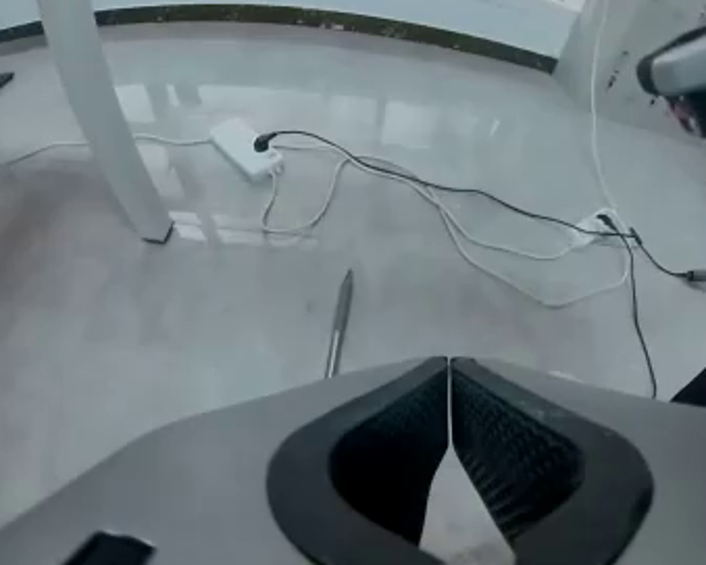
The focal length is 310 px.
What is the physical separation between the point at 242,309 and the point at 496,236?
1.694ft

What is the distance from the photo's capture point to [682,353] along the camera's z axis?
0.461 metres

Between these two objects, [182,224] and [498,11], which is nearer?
[182,224]

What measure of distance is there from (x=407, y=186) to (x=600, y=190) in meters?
0.606

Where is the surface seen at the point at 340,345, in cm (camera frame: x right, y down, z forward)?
(-2.1, 9.9, 51.8)

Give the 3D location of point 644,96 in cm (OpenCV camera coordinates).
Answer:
(124.9, -77.6, 82.3)

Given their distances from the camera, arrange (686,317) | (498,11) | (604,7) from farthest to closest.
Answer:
(498,11) → (604,7) → (686,317)

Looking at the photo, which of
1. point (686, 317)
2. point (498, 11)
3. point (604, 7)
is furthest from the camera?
point (498, 11)

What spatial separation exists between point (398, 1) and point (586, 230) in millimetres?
1287

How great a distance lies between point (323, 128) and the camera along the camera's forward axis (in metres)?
0.800

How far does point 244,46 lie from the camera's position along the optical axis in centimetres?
107.2

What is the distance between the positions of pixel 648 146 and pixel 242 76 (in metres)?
1.680

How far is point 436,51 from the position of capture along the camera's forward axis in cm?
115.6

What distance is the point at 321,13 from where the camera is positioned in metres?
1.158

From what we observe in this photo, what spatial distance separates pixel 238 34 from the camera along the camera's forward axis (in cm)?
114.3

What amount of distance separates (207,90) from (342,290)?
0.829 m

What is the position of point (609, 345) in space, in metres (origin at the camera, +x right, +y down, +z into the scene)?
(0.482, 0.149, 0.490)

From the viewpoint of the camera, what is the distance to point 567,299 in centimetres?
54.3

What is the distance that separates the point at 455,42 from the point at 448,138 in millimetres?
838

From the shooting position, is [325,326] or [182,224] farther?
[182,224]

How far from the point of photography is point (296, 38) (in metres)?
1.135

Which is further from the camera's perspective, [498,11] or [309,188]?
[498,11]

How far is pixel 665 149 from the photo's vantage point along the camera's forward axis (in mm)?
887
